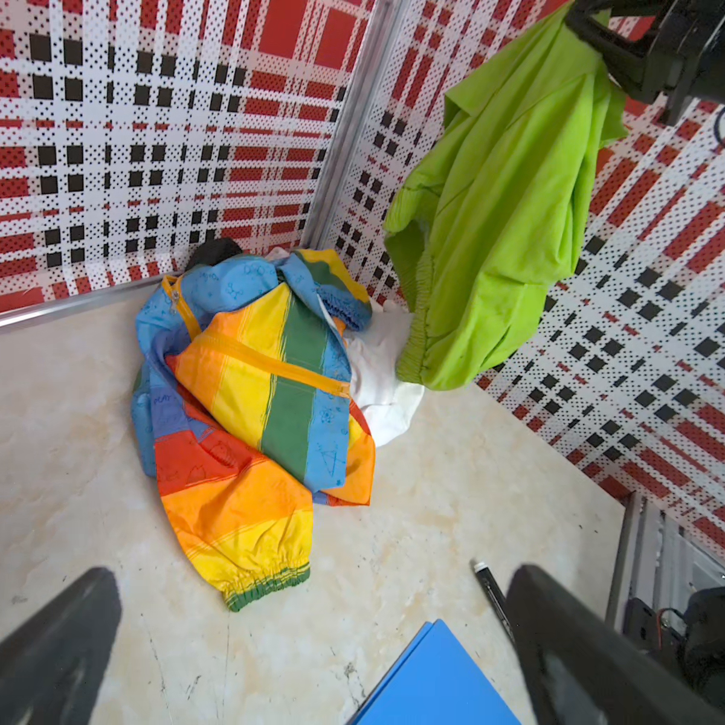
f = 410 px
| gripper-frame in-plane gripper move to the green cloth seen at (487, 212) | Right 151 millimetres, up 37 millimetres. |
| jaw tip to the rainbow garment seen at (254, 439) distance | 344 millimetres. |
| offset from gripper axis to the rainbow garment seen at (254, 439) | Left 56 millimetres, down 178 millimetres. |
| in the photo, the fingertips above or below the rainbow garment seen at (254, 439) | Below. |
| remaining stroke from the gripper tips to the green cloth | 289 millimetres. |
